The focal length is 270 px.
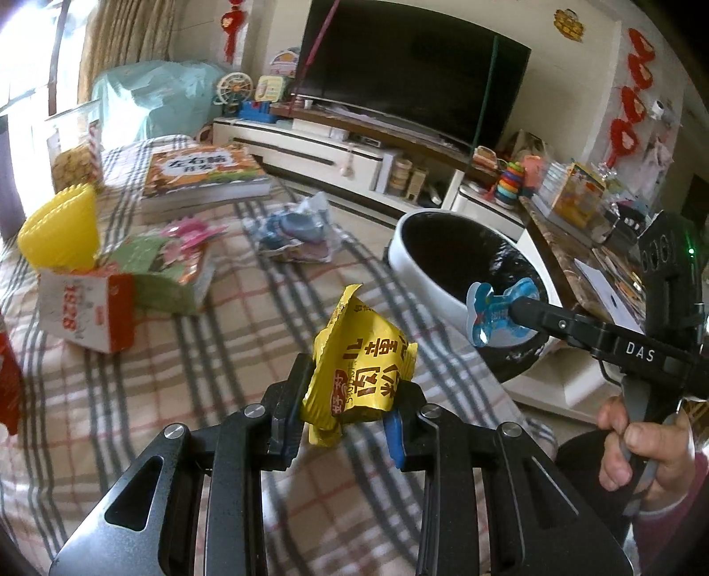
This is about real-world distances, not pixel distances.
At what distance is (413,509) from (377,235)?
1227 millimetres

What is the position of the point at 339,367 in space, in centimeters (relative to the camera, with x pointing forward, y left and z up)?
(9.6, 0.1, -2.7)

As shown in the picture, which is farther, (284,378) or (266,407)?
(284,378)

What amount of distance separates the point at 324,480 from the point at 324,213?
18.7 cm

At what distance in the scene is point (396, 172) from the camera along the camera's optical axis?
1.28 meters

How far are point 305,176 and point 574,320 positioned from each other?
153.6cm

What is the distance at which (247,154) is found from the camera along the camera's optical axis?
1.187 feet

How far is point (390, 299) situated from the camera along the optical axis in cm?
20.8

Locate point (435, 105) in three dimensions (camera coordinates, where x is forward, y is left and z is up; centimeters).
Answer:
(109.4, -48.1, 94.8)

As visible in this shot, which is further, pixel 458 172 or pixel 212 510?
pixel 458 172

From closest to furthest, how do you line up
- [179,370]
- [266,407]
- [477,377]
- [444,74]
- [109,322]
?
1. [266,407]
2. [109,322]
3. [179,370]
4. [477,377]
5. [444,74]

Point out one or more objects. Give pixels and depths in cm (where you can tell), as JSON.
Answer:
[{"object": "crumpled yellow wrapper", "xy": [361, 363], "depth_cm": 9.6}, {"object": "white-red carton", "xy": [84, 309]}, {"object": "plaid cloth", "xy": [133, 399], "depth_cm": 12.2}]

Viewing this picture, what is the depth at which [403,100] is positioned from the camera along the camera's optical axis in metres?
1.15

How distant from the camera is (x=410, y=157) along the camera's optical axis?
1333mm

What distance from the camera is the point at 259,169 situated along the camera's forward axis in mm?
325

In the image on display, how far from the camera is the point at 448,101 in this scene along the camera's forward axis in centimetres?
104.9

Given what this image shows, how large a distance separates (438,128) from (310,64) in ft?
2.68

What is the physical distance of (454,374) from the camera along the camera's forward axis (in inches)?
7.06
